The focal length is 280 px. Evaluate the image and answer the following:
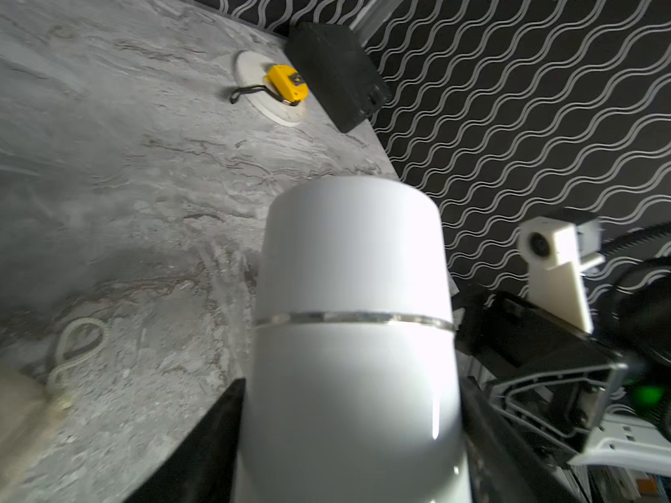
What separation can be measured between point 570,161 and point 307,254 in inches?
26.25

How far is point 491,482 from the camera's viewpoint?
0.069 meters

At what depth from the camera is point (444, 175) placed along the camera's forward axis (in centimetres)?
66.4

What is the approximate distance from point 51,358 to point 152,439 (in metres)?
0.082

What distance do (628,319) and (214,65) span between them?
1.699 ft

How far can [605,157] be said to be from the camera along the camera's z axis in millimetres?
485

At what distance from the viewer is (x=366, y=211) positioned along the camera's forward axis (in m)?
0.076

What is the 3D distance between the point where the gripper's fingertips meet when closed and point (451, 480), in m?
0.036

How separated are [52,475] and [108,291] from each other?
0.104 m

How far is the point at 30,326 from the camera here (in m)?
0.195

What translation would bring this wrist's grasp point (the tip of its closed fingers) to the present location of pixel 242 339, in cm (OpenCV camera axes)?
(-9.5, 3.2, 18.4)

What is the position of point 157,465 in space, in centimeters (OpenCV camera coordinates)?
(-12.2, 13.9, 21.2)

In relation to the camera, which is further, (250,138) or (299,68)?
(299,68)

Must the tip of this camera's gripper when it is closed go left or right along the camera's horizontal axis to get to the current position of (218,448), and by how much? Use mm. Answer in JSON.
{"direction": "left", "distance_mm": 36}

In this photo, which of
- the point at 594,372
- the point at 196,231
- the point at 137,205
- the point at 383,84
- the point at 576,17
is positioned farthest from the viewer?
the point at 383,84

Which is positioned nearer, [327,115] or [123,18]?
[123,18]

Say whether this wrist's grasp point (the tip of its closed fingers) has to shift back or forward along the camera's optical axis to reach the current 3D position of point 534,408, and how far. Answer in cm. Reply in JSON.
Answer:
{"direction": "forward", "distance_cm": 9.5}

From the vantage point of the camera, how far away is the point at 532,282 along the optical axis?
0.237m

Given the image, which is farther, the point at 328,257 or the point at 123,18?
the point at 123,18

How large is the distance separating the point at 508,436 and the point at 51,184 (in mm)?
314

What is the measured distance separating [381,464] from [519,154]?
67.2cm

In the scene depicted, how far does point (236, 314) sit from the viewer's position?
28.6cm

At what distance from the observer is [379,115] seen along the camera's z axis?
72.0 cm

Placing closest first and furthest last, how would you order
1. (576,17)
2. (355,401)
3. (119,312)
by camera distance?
(355,401)
(119,312)
(576,17)

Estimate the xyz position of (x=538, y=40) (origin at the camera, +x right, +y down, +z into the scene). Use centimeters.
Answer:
(38.9, -37.8, 49.4)

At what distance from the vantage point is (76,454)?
0.623 feet

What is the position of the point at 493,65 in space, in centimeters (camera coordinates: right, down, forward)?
(32.9, -36.2, 54.6)
